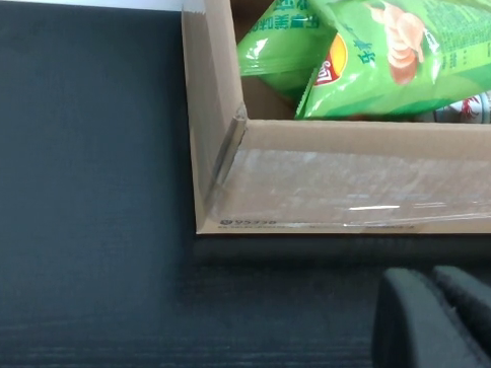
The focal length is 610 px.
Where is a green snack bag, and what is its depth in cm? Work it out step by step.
Location: (287, 42)
Opposite edges: (264, 80), (309, 4)
Size in the image = sqrt((309 - 264)^2 + (80 - 4)^2) = 88 px
Actual size ≈ 5.4 cm
Depth = focal length * actual size / size in the image = 610 * 5.4 / 88 = 37.4 cm
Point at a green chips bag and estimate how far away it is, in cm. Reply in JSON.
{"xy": [396, 44], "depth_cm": 35.2}
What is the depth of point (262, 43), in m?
0.390
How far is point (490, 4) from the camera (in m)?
0.400
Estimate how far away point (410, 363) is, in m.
0.088
